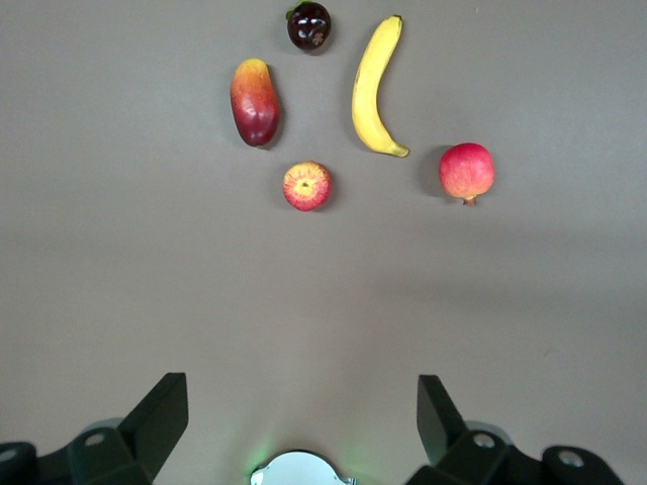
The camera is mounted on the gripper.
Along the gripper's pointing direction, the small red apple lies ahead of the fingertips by 40 cm.
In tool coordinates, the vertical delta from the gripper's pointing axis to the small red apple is 11 cm up.
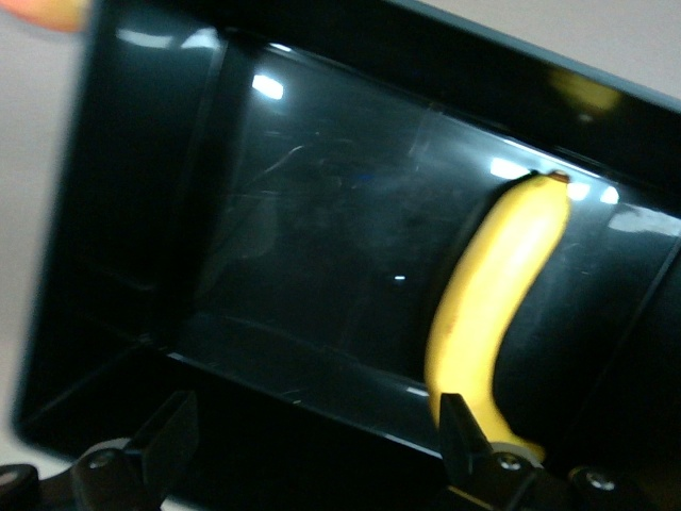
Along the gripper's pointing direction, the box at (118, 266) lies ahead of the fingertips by 7 cm.
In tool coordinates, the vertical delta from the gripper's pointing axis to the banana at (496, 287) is 4 cm up.
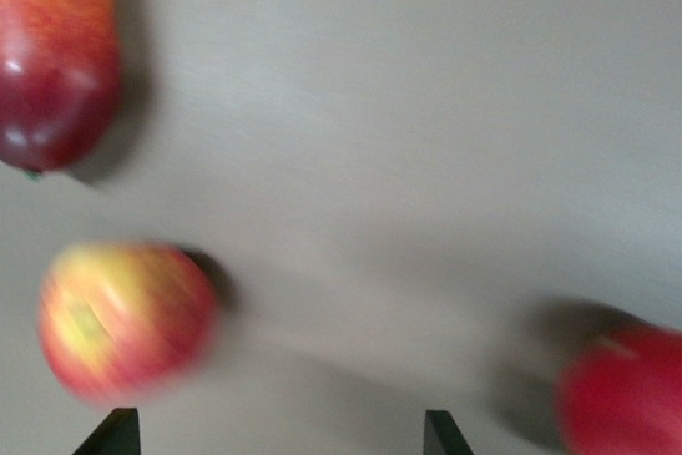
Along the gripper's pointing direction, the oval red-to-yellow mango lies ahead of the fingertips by 4 cm.
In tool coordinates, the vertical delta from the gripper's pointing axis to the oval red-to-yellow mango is 14 cm up.
